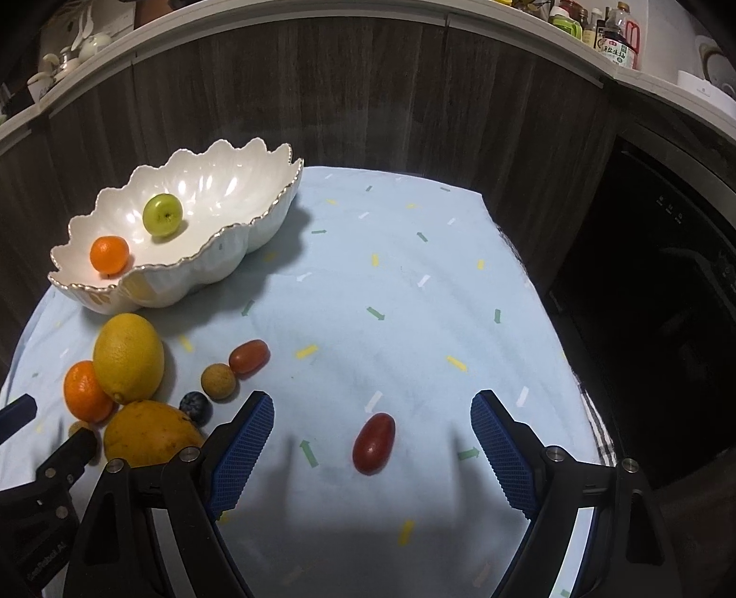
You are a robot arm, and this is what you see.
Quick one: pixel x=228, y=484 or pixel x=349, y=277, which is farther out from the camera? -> Pixel x=349, y=277.
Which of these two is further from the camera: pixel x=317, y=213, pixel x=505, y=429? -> Pixel x=317, y=213.
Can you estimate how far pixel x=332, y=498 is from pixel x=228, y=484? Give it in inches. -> 3.0 inches.
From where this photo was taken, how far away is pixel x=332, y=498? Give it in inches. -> 4.8 inches.
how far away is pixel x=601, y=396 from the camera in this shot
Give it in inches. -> 18.4 inches.
